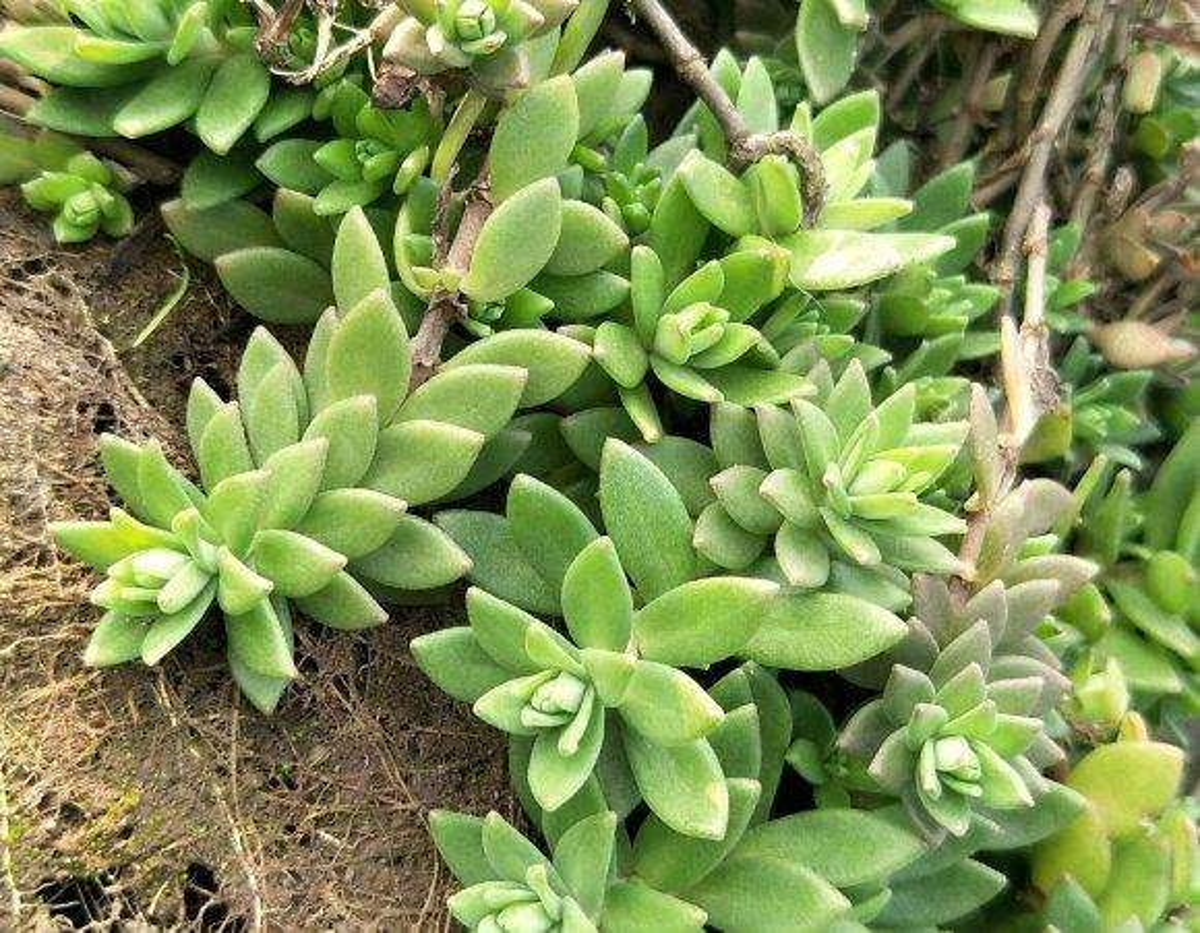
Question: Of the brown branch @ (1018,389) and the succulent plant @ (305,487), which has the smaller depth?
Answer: The succulent plant is closer.

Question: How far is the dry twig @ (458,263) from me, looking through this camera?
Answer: The depth is 346 mm.

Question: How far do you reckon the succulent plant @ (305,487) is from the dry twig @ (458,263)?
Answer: Close to 54 mm.

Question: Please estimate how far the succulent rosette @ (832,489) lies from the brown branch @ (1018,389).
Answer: Estimated: 78 mm.

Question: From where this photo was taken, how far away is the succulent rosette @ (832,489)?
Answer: Close to 330 mm.

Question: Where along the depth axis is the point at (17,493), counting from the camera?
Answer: Maybe 336 mm.

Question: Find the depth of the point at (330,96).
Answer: Estimated at 358 mm.

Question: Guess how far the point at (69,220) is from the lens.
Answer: About 363 mm from the camera.

